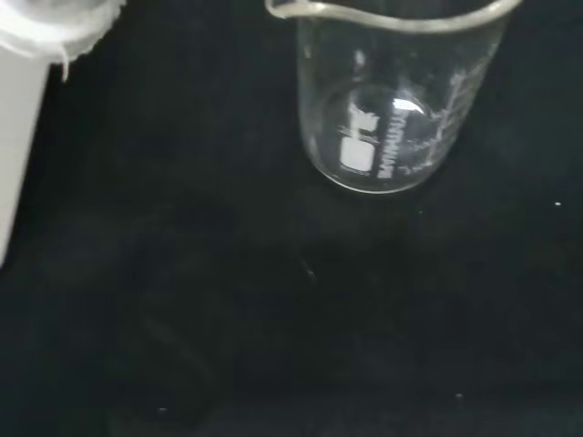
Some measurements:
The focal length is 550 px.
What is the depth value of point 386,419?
191 mm
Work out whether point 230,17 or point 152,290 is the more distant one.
point 230,17
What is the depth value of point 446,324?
204 mm
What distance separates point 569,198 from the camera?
224 mm
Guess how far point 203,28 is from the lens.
264 mm
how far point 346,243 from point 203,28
127 mm
